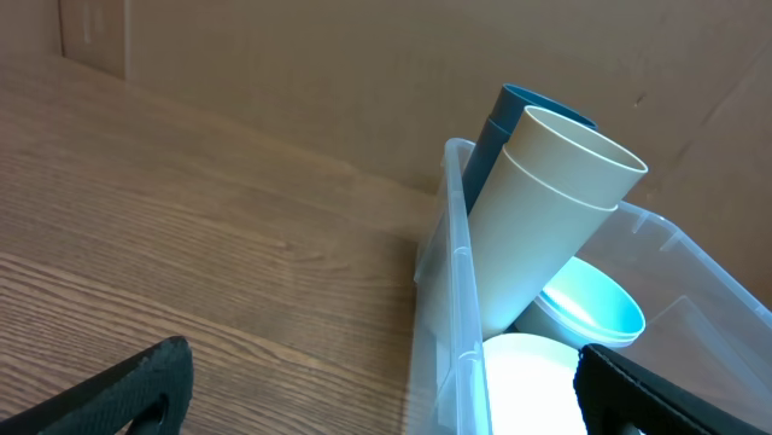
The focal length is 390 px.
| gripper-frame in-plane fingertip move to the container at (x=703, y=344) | 28.6 cm to the right / 18.4 cm down. |
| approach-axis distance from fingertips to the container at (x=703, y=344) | 19.4 cm. |
